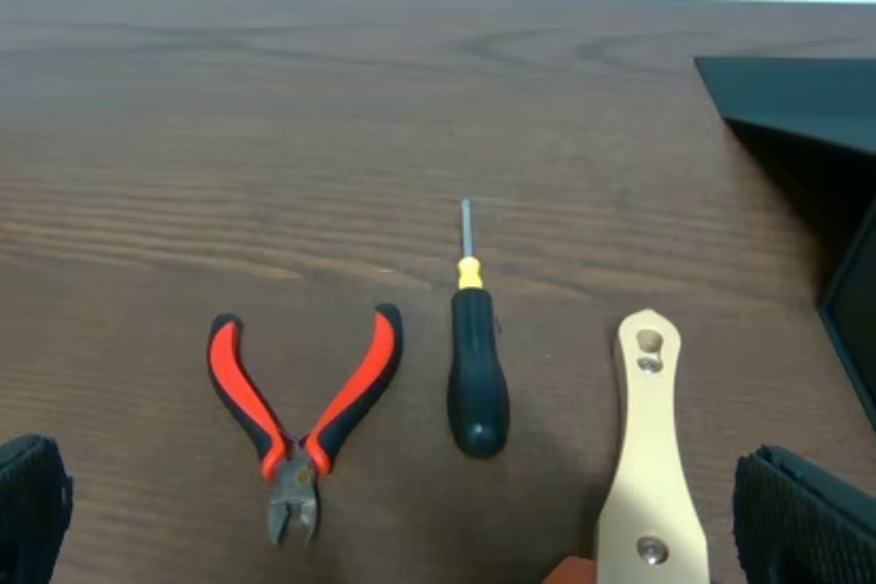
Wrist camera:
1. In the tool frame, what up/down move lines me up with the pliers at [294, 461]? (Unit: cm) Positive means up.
-11.5
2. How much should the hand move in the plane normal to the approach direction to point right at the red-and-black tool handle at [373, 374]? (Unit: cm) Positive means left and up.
(1.2, -10.3)
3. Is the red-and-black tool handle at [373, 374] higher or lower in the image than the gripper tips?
higher
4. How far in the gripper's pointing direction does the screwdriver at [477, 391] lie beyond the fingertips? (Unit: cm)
14.1
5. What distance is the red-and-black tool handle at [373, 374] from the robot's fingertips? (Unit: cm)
18.9
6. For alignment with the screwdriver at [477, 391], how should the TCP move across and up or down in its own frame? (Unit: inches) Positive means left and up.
(-1.1, -3.8)
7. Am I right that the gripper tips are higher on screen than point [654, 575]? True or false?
true
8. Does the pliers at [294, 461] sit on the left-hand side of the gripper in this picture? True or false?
true
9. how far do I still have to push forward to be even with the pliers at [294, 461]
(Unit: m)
0.122
